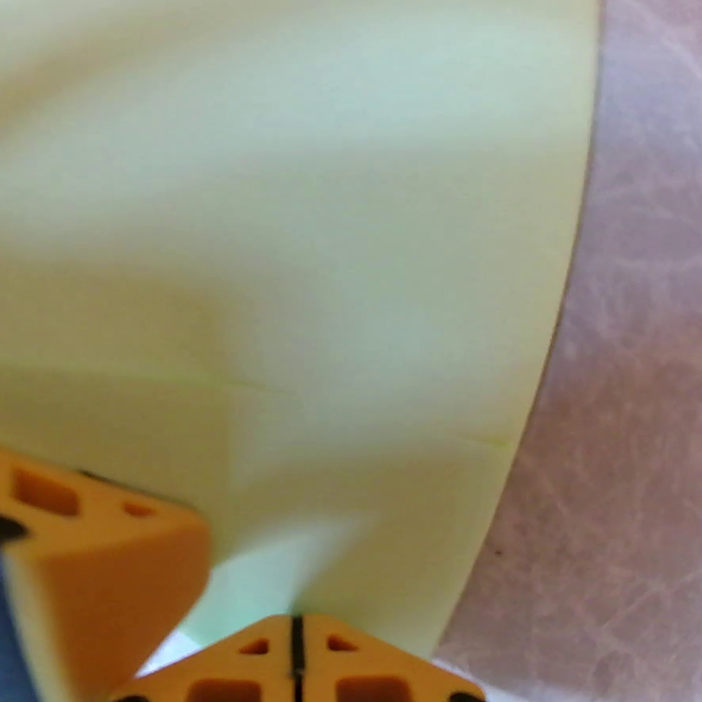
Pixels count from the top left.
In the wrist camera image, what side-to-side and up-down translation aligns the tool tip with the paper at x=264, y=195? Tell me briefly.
Roughly 0.6 centimeters to the left and 6.9 centimeters up.
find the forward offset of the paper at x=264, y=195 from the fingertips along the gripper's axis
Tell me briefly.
Estimated 2.9 centimeters.
